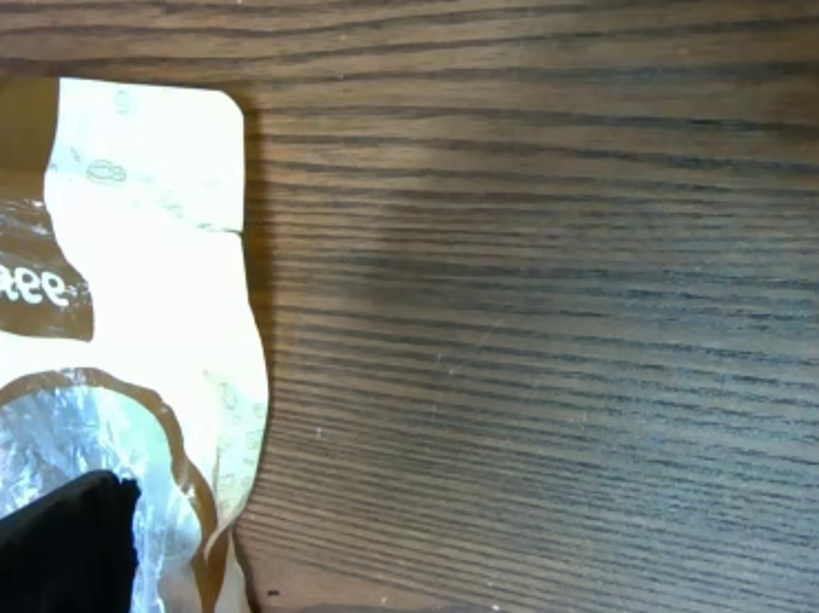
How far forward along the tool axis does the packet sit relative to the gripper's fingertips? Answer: 7.7 cm
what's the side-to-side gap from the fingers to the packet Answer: left 11.8 cm
